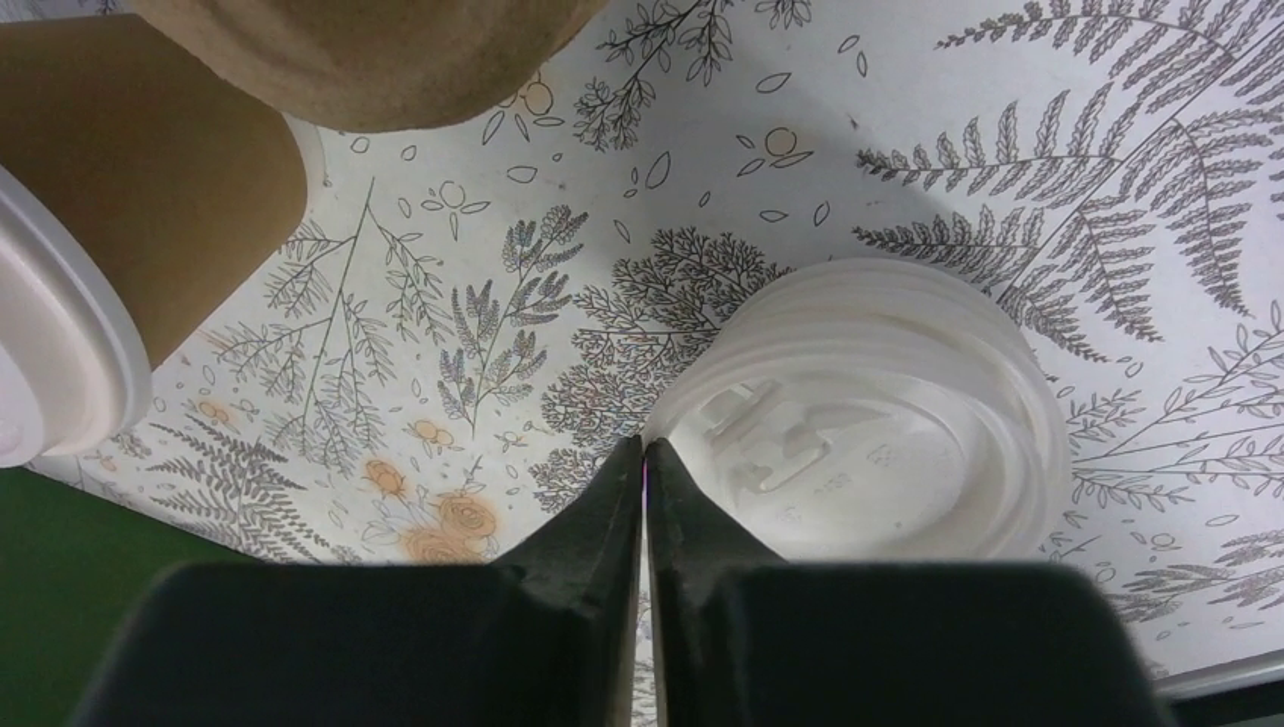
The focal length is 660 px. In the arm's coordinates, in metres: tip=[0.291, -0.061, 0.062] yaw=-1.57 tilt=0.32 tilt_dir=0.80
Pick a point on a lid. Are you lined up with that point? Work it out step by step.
Lid: at (73, 355)
Where the gripper would land: (692, 312)
Error right in the image ≈ -0.100 m
Error up in the image ≈ 0.036 m (as if seen from straight overhead; perspective puts the point's pixel below the landing spot)
Image right, in the arm's axes = (cos(yaw), sin(yaw)) = (cos(-1.57), sin(-1.57)) = (0.001, -1.000)
Image up, in the arm's axes = (-sin(yaw), cos(yaw)) = (1.000, 0.001)
Move = error right × image right + error up × image up = -0.100 × (0.001, -1.000) + 0.036 × (1.000, 0.001) = (0.036, 0.100) m
Goal = tip + move = (0.291, -0.061) + (0.036, 0.100) = (0.327, 0.039) m
Distance to move = √(0.036² + 0.100²) = 0.106 m
Lined up (within 0.02 m)? 0.106 ≥ 0.02, so no
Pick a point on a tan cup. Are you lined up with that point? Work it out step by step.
Tan cup: at (158, 159)
Where the gripper would land: (692, 312)
Error right in the image ≈ -0.106 m
Error up in the image ≈ 0.059 m
Image right, in the arm's axes = (cos(yaw), sin(yaw)) = (cos(-1.57), sin(-1.57)) = (0.001, -1.000)
Image up, in the arm's axes = (-sin(yaw), cos(yaw)) = (1.000, 0.001)
Move = error right × image right + error up × image up = -0.106 × (0.001, -1.000) + 0.059 × (1.000, 0.001) = (0.059, 0.106) m
Goal = tip + move = (0.291, -0.061) + (0.059, 0.106) = (0.350, 0.045) m
Distance to move = √(0.059² + 0.106²) = 0.121 m
Lined up (within 0.02 m)? 0.121 ≥ 0.02, so no
